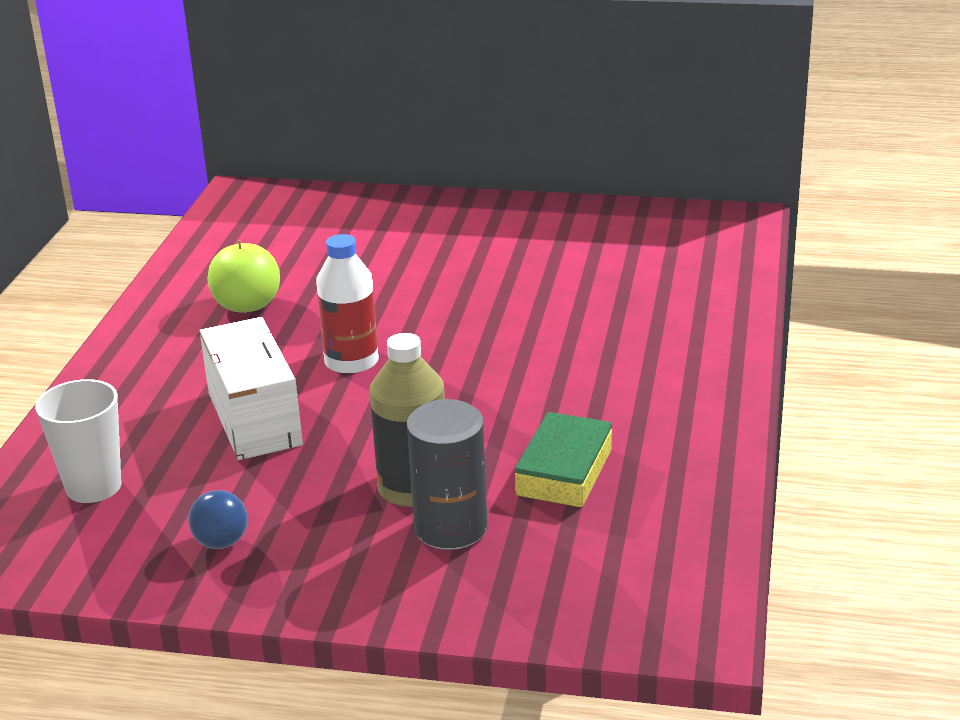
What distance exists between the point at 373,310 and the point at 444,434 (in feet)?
1.12

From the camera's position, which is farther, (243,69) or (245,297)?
(243,69)

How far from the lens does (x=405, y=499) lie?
1.46 m

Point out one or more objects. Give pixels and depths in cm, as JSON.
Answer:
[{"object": "bottle", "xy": [346, 308], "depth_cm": 162.6}, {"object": "box", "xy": [251, 388], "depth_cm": 150.1}]

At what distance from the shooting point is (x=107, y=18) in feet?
10.62

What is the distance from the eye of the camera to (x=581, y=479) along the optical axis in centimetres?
143.4

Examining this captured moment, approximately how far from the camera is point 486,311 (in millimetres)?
1769

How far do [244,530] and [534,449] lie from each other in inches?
10.96

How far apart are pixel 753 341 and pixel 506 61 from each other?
50.4 cm

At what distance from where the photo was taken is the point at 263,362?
154.0 cm

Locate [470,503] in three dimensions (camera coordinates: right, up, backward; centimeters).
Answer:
(-0.8, -12.5, -138.0)

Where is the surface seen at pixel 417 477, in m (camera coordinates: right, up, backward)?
(-0.054, -0.102, -1.373)

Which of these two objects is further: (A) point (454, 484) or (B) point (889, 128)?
(B) point (889, 128)

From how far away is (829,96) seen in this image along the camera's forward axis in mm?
3904

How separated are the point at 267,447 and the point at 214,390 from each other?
0.314 feet

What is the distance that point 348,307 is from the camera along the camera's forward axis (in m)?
1.62

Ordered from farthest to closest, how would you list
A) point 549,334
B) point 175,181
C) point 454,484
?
point 175,181 → point 549,334 → point 454,484

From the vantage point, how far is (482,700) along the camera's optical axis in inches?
83.99
